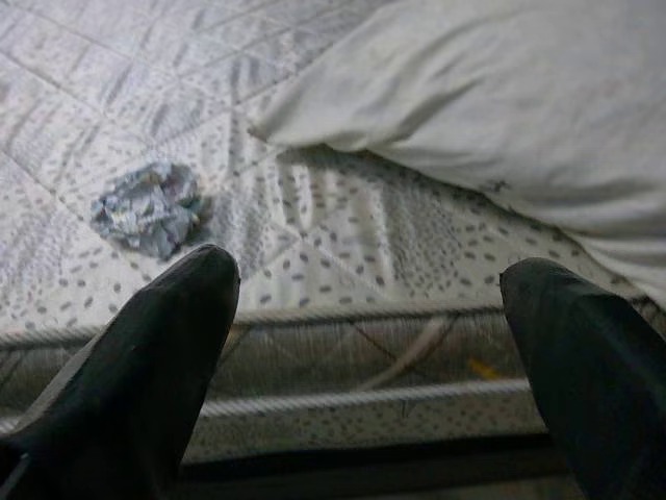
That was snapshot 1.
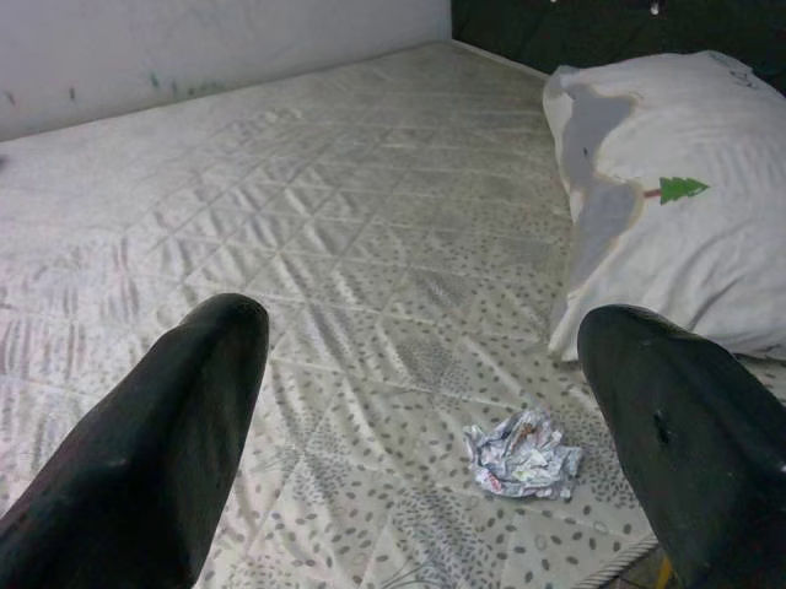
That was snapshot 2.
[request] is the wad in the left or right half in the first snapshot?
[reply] left
